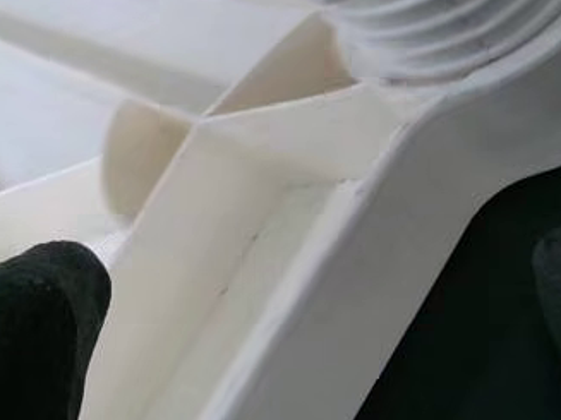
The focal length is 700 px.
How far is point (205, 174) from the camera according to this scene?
17.0cm

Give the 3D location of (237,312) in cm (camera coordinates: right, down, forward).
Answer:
(-1.1, 2.6, 17.7)

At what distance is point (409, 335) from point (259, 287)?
39 mm

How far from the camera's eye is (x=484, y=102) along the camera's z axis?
0.13 meters

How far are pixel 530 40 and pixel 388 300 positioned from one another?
0.186 ft

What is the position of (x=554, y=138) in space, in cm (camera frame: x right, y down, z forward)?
(5.5, -1.5, 14.1)

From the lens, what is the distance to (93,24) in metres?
0.28

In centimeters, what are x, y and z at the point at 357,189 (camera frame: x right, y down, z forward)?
(1.4, -0.4, 12.9)

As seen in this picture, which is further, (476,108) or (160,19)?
(160,19)

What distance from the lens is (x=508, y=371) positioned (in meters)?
0.14

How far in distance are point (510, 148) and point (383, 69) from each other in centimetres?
3.1

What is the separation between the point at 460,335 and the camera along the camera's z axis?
153mm

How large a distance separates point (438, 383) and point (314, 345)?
0.114 ft

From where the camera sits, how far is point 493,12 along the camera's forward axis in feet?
0.38

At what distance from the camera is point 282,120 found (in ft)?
0.52

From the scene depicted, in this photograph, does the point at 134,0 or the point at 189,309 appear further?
the point at 134,0

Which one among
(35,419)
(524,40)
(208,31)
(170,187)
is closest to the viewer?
(35,419)

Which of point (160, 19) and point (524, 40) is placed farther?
point (160, 19)

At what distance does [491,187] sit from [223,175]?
64 mm

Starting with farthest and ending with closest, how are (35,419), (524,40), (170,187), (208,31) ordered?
1. (208,31)
2. (170,187)
3. (524,40)
4. (35,419)

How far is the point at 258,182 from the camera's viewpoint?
17.9 cm

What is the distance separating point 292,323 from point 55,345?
0.06 meters

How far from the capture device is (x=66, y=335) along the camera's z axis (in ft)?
0.27
